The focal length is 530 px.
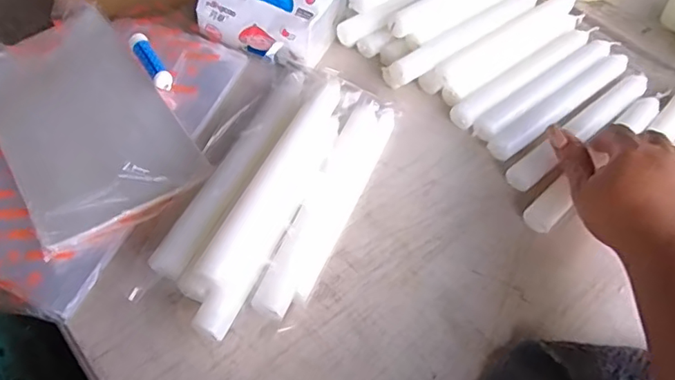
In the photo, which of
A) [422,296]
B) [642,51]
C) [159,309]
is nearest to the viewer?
[159,309]

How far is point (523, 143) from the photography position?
469 mm

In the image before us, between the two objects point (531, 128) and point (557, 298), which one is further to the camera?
point (531, 128)

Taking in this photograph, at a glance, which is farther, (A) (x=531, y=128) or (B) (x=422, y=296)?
(A) (x=531, y=128)

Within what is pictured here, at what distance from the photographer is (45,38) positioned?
0.48 m

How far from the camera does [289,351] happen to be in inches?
14.02

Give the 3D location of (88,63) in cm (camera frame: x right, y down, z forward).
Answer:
(-21.6, -10.9, 43.9)

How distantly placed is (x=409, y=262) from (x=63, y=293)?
24.8cm

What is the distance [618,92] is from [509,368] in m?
0.30

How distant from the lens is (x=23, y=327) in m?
0.66

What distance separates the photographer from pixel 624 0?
635 millimetres

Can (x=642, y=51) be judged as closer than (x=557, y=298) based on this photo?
No

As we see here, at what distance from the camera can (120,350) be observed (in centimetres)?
34.1

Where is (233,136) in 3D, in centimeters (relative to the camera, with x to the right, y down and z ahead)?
(-8.2, -4.2, 41.0)

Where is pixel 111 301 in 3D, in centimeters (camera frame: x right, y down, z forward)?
(-15.6, 7.7, 35.6)

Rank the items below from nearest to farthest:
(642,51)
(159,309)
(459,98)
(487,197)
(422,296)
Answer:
(159,309) < (422,296) < (487,197) < (459,98) < (642,51)

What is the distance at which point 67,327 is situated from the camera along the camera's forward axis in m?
0.34

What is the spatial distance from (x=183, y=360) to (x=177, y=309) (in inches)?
1.31

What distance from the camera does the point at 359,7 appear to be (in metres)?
0.51

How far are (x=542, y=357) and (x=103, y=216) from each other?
1.040 ft

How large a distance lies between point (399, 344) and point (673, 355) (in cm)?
15.4

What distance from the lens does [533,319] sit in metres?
0.40

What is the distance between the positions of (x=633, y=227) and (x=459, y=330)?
13.0 centimetres
